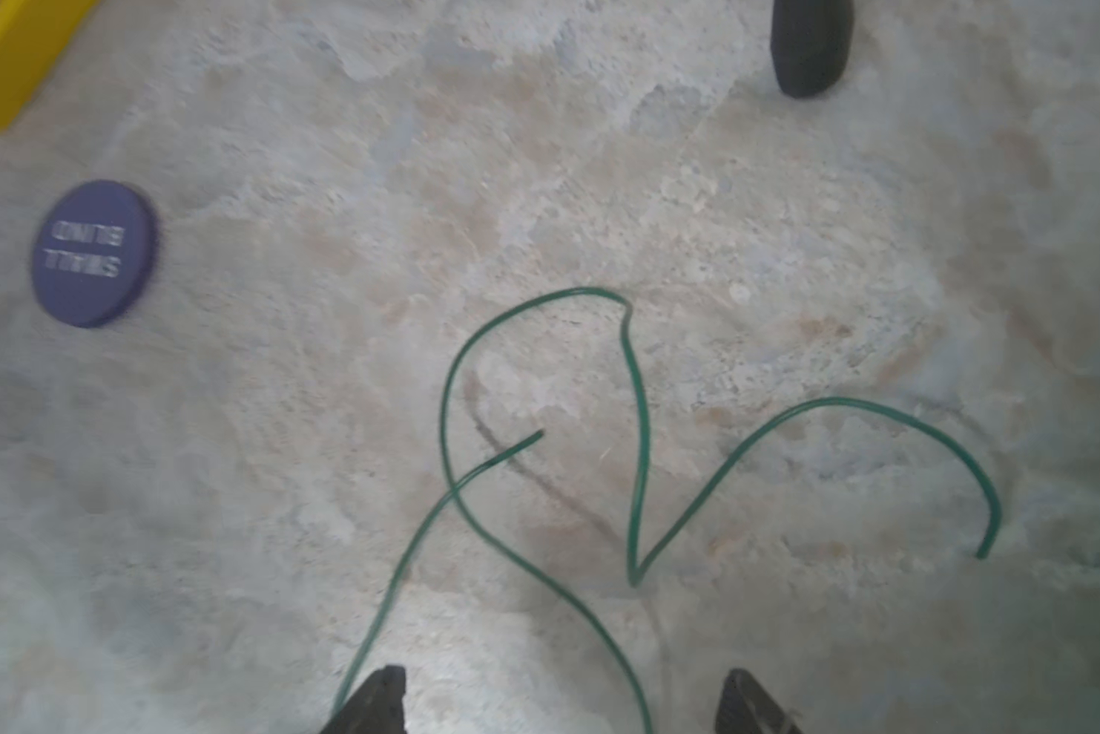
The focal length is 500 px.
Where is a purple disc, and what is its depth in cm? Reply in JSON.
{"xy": [95, 248], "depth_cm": 17.3}
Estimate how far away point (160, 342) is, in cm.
16.7
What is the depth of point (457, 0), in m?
0.166
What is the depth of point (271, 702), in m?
0.143
